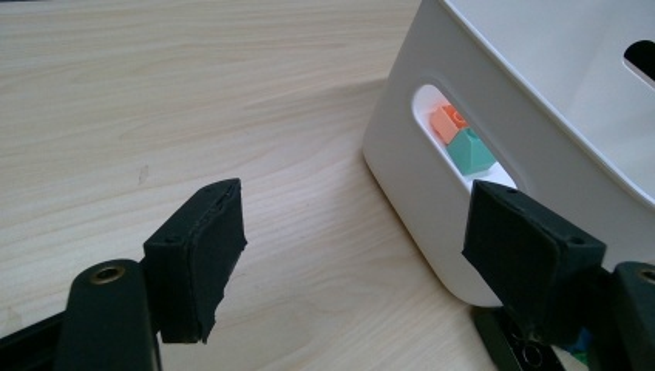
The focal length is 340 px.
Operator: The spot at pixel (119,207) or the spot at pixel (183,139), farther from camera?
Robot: spot at pixel (183,139)
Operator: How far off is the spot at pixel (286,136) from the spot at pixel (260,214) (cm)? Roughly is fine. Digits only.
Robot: 8
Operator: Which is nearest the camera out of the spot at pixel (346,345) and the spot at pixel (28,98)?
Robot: spot at pixel (346,345)
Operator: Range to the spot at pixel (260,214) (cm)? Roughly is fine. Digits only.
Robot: 24
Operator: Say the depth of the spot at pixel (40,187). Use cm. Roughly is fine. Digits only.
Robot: 22
